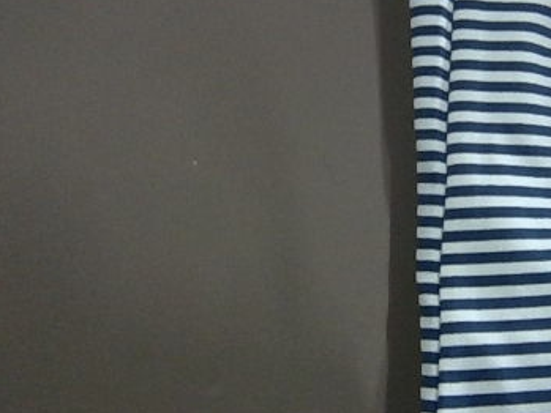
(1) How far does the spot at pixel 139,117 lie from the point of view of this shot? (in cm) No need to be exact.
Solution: ~22 cm.
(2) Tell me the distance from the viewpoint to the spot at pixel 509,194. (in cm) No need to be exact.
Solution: ~21 cm.
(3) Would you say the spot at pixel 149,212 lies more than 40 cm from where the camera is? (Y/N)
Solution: N.
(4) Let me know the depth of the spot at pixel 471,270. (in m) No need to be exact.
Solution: ~0.21 m.
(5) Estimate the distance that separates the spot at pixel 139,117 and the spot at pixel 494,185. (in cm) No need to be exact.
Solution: ~11 cm.
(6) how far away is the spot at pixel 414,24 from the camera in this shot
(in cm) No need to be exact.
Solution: ~22 cm.
